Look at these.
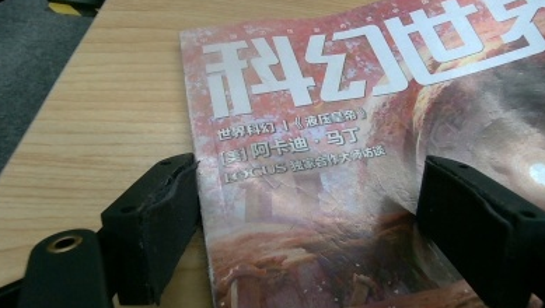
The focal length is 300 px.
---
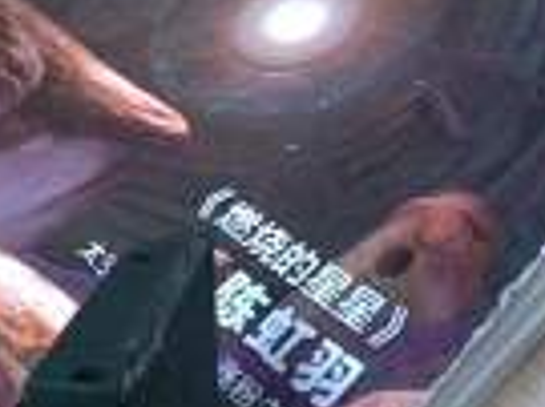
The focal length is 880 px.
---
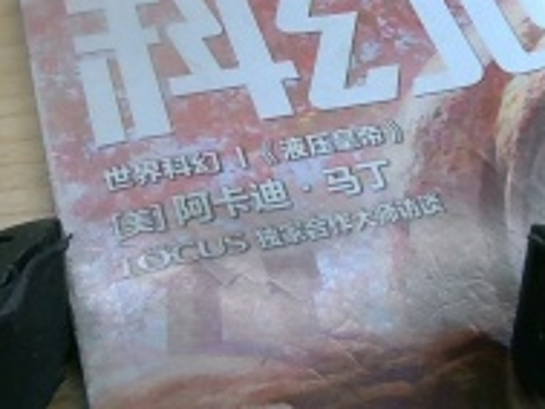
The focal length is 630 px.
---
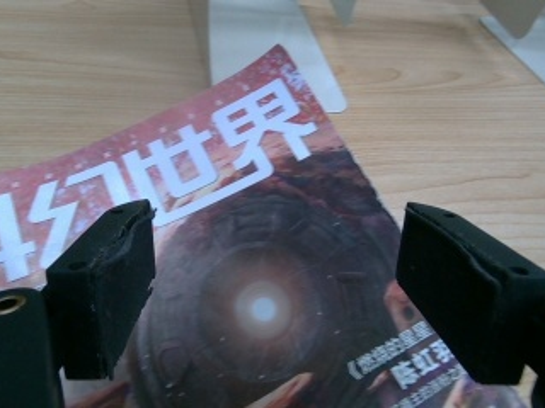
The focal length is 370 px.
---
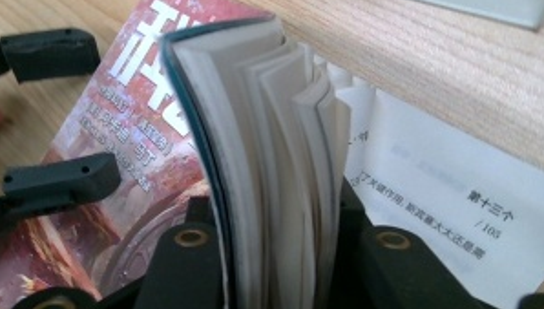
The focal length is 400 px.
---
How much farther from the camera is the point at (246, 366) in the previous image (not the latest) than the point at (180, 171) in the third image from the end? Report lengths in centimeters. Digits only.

2.1

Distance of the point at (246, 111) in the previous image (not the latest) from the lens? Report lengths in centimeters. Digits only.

17.0

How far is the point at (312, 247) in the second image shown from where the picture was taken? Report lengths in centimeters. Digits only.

10.8

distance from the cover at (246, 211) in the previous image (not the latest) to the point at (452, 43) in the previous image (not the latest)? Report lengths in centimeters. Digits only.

25.2

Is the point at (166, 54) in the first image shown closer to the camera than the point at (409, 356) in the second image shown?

No.

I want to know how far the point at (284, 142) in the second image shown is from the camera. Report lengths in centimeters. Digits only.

12.4

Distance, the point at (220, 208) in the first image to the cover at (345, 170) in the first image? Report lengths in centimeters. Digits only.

4.3

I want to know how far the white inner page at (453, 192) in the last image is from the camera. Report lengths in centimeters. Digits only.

12.8

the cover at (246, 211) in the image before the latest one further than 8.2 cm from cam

Yes.

